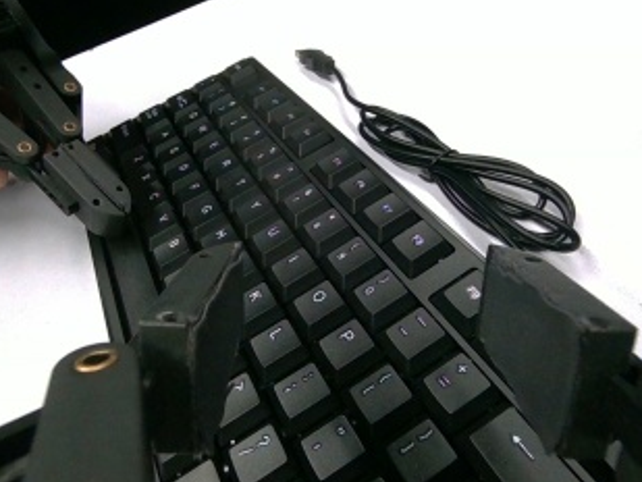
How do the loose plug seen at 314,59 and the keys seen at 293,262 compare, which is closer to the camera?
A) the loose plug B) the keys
B) the keys
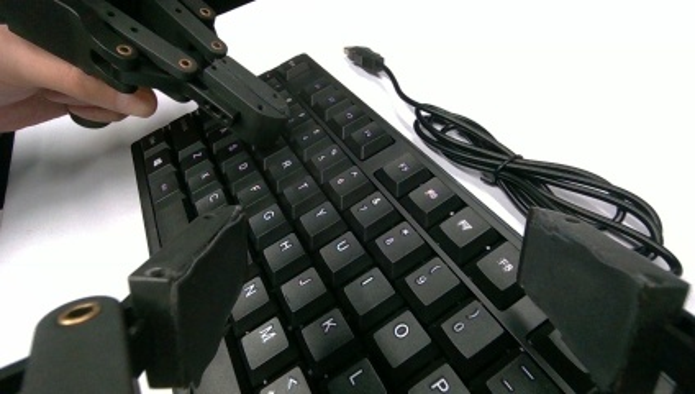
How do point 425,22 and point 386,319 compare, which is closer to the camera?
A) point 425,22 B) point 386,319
B) point 386,319
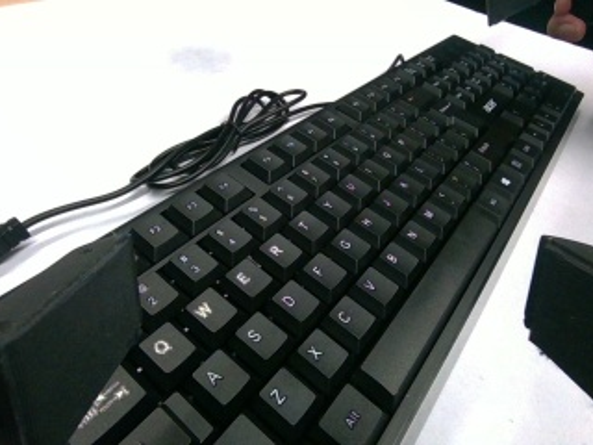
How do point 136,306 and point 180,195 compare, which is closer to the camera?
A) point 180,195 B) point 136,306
B) point 136,306
